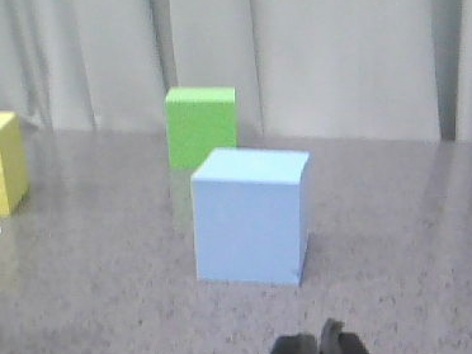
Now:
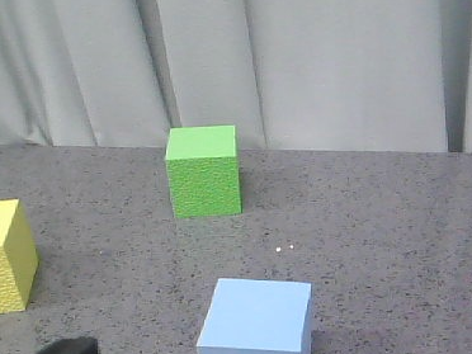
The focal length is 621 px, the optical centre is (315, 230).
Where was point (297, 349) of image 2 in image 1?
[295, 184]
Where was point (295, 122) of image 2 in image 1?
[292, 109]
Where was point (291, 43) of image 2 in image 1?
[291, 29]
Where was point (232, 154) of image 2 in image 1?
[232, 100]
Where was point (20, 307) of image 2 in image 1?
[6, 211]
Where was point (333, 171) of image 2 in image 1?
[329, 147]
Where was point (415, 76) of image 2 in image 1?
[409, 61]
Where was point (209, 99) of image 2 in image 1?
[211, 78]
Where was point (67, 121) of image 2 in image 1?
[69, 103]
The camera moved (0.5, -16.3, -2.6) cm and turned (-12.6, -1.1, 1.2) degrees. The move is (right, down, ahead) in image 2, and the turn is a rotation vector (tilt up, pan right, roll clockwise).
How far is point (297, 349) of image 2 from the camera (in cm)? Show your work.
Match in image 1: (295, 184)
Lens distortion: small
With the camera's turn undone = (295, 184) rotated by (12.6, 1.1, -1.2) degrees = (304, 42)
Parallax in y = 42 - 349 = -307 px
Pixels from centre = 42 - 230 = -188 px
Depth = (focal length × move down - pixels from centre × move ahead) / parallax = (621 × (-16.3) - (-188) × (-2.6)) / (-307) = (-10122.3 - 488.8) / (-307) = -10611.1 / (-307) = 34.6 cm
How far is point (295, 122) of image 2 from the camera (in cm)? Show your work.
Match in image 1: (292, 109)
Lens distortion: small
With the camera's turn undone = (292, 109) rotated by (12.6, 1.1, -1.2) degrees = (299, -41)
Parallax in y = -41 - 122 = -163 px
Pixels from centre = -41 - 230 = -271 px
Depth = (focal length × move down - pixels from centre × move ahead) / parallax = (621 × (-16.3) - (-271) × (-2.6)) / (-163) = (-10122.3 - 704.6) / (-163) = -10826.9 / (-163) = 66.4 cm
